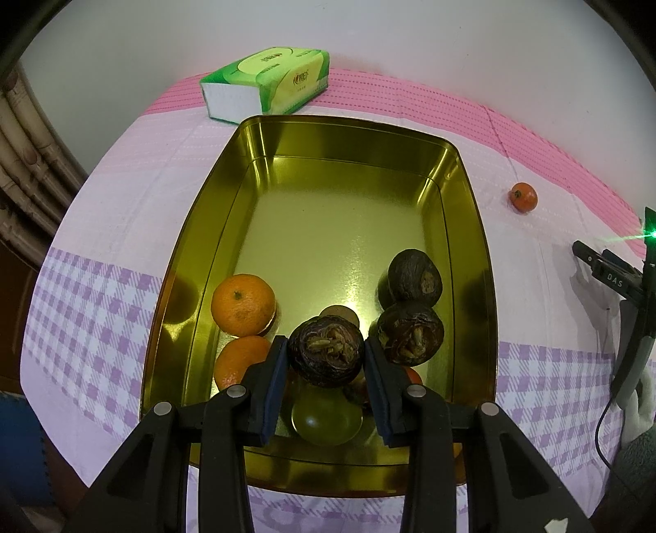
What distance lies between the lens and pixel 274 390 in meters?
0.084

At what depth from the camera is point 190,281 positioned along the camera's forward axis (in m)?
0.139

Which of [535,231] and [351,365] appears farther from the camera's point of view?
[535,231]

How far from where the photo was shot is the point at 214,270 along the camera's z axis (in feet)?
0.543

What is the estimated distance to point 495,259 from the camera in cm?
18.4

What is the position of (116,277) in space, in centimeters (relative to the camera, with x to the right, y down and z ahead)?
(-18.0, 0.0, 16.2)

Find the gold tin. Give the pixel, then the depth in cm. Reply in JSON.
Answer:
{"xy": [471, 197], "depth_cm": 14.4}

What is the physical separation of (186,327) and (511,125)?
1.717ft

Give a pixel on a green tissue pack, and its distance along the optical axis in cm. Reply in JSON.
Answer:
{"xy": [268, 84], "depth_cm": 18.5}

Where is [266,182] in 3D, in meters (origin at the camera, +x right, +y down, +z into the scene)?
(-0.051, -0.081, 0.199)

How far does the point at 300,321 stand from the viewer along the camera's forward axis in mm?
157

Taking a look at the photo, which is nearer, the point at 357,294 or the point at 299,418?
the point at 299,418

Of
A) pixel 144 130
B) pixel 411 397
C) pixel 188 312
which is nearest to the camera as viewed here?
pixel 411 397

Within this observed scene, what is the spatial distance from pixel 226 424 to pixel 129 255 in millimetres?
191

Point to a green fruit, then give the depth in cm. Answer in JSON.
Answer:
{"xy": [326, 419], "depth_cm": 10.9}

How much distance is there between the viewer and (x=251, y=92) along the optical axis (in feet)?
0.627

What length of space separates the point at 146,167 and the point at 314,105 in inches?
8.44

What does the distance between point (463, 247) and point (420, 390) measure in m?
0.119

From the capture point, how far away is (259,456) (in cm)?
12.3

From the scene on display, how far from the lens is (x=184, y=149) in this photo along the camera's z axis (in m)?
0.223

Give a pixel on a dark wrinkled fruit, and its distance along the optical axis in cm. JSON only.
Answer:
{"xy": [326, 351], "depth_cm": 10.7}
